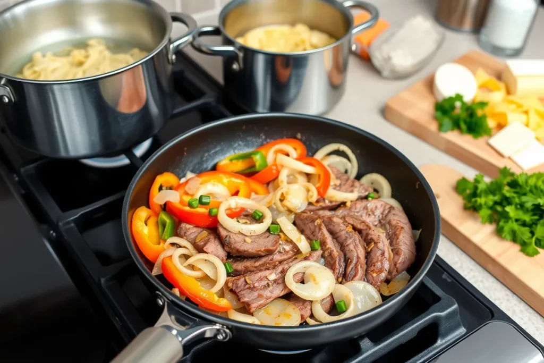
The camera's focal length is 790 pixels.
- est. length of the parsley bunch at (461, 116): 2.8 inches
- the orange bell pepper slice at (193, 288) observed depth: 26.8 inches
- measured depth of the sliced steak at (265, 287): 27.5 inches
- real length of the sliced steak at (265, 287): 3.2 inches
- the sliced white onion at (240, 226) measured length: 2.0 inches
